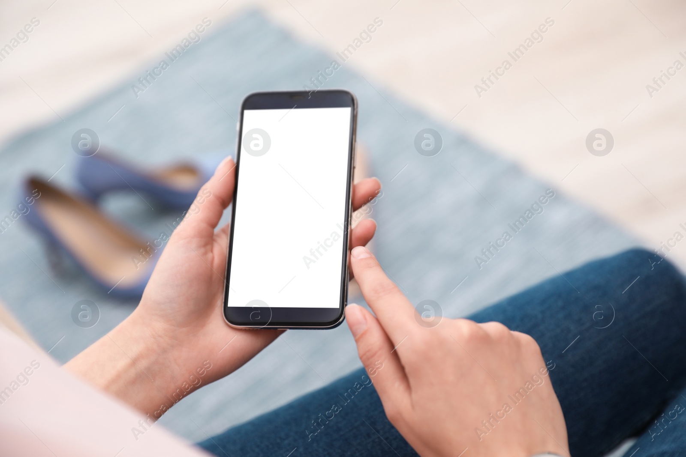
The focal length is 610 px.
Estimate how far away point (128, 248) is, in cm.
52.1
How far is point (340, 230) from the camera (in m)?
0.349
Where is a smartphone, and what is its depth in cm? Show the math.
Pixel: (291, 210)
Edge pixels: (279, 327), (304, 92)
Span in the image = √((304 - 279)² + (327 - 92)²) = 236 px
True span ≈ 13.8 cm
Distance = focal length × true span / span in the image = 610 × 13.8 / 236 = 35.7 cm
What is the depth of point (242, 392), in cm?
47.3
